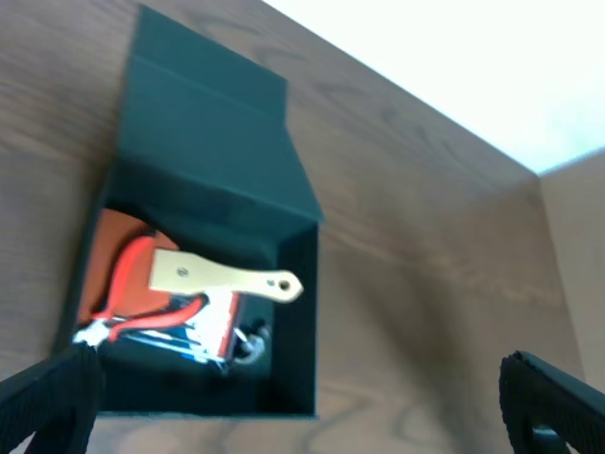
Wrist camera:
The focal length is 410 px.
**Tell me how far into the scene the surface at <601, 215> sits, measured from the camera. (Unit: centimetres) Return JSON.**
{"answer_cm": 87.4}

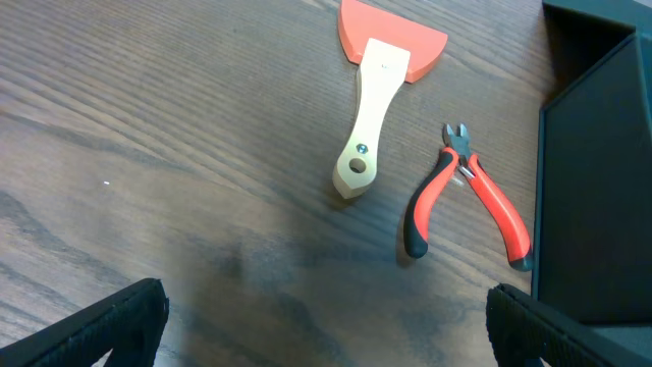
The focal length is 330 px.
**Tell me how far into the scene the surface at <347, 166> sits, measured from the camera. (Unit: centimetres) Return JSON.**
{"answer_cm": 19.6}

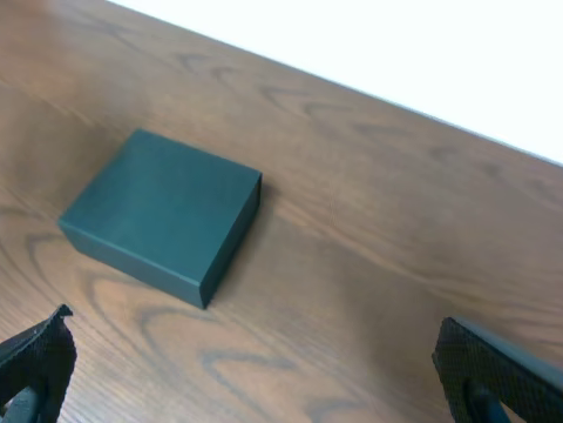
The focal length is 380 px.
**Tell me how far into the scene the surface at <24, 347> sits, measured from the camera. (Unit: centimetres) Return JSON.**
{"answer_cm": 7.2}

